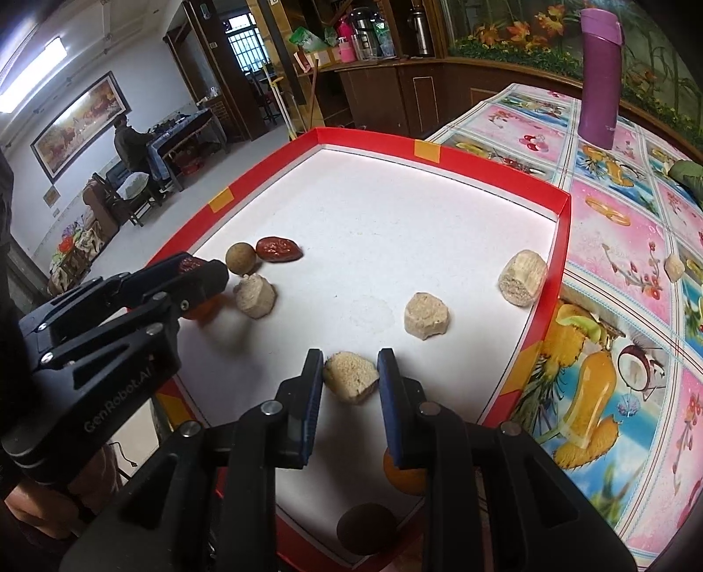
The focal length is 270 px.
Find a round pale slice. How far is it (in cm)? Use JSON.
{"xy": [255, 296], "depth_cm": 14.7}
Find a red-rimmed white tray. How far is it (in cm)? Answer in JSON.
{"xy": [389, 217], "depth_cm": 18.6}
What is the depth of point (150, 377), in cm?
6.3
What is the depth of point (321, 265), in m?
0.17
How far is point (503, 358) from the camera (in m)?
0.12
